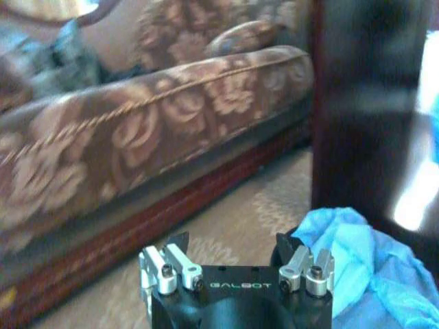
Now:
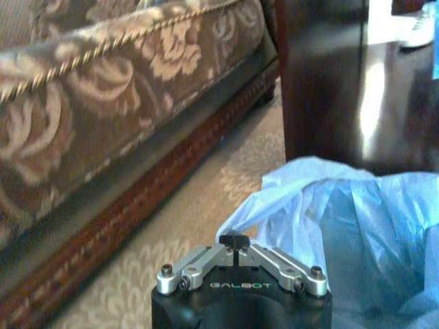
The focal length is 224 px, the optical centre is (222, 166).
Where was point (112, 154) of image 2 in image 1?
[179, 159]
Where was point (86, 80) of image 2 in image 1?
[172, 106]
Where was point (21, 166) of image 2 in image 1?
[128, 153]
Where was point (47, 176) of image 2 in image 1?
[141, 163]
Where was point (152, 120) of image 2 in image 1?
[209, 141]
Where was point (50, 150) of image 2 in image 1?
[145, 147]
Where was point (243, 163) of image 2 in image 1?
[276, 193]
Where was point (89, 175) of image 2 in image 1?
[163, 169]
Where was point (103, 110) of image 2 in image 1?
[179, 127]
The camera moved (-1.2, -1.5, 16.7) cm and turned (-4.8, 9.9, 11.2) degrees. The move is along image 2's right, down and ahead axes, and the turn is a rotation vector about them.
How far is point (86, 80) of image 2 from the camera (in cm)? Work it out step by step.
Match in image 1: (172, 106)
Lens distortion: small, but non-square pixels can throw off triangulation
Estimated depth ~ 46.1 cm
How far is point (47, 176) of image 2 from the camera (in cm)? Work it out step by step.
Match in image 1: (141, 163)
Lens distortion: small
Without the rotation = (141, 163) rotated by (4.8, -9.9, -11.2) degrees = (93, 164)
Parallax in x = 93 - 47 = 46 px
Pixels from centre = 93 - 222 = -129 px
Depth = (focal length * move right - pixels from centre * move ahead) / parallax = (224 * (-1.2) - (-129) * 16.7) / 46 = (-268.8 - (-2154.3)) / 46 = 1885.5 / 46 = 41.0 cm
